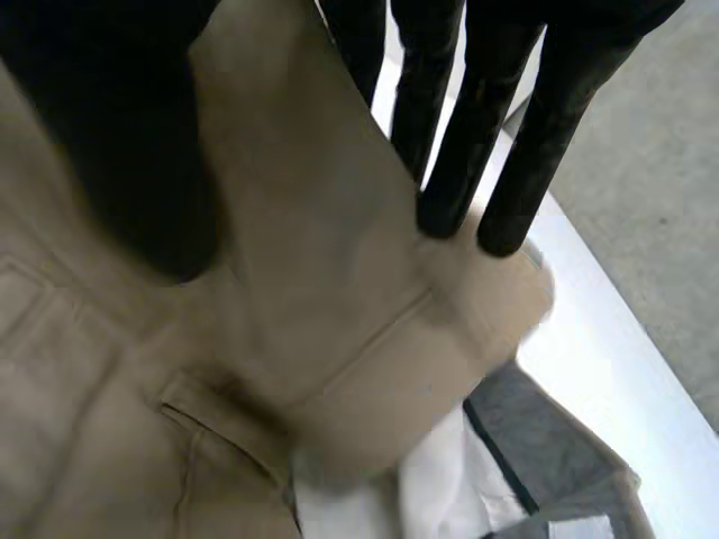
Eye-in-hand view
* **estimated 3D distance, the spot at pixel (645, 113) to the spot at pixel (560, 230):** 20.8cm
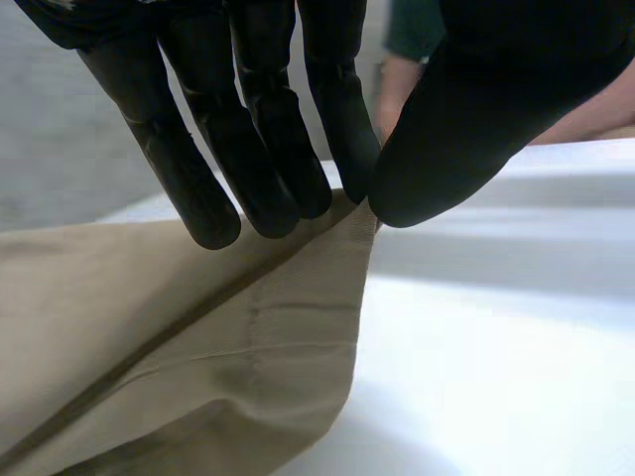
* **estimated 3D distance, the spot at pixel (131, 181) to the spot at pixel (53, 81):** 21.3cm
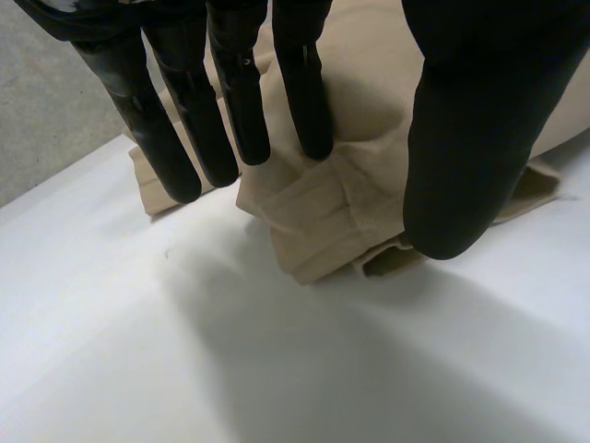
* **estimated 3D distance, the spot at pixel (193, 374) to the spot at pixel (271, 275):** 5.3cm
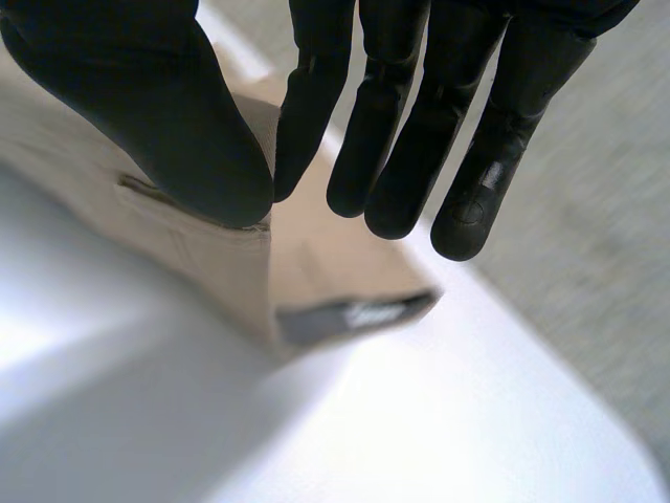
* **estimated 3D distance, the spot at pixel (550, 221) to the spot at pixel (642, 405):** 29.2cm
